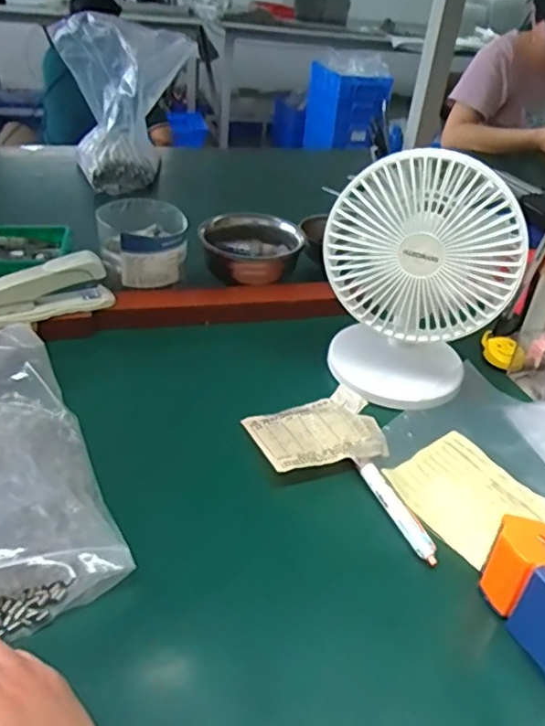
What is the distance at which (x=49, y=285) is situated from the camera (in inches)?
23.64

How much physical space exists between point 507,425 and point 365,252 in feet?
0.679

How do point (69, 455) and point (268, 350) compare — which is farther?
point (268, 350)

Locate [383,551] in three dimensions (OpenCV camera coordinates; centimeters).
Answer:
(8.0, 13.5, 43.0)

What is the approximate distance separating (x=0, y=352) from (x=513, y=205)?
17.18 inches

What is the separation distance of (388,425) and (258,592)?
18.2 centimetres

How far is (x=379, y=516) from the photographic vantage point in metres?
0.447

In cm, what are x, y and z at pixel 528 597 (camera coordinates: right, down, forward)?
(15.5, 14.2, 36.3)

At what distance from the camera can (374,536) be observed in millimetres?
437

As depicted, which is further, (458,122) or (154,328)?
(458,122)

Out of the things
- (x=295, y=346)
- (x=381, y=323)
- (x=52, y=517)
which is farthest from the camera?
(x=295, y=346)

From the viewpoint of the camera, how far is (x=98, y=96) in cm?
105.1

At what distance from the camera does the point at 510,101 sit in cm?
134.9

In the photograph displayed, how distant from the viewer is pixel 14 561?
0.365 m

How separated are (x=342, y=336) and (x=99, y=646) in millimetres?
374

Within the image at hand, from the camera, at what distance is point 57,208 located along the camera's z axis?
127.0 cm

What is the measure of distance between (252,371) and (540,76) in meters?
1.140

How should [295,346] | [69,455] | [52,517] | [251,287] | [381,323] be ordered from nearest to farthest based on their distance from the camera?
[52,517]
[69,455]
[381,323]
[295,346]
[251,287]

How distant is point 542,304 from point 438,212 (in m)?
0.193

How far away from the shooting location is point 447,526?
0.458 metres

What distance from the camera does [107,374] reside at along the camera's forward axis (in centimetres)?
59.4

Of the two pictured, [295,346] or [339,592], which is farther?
[295,346]

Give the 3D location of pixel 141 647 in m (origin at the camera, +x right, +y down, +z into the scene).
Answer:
(-0.084, 0.182, 0.394)
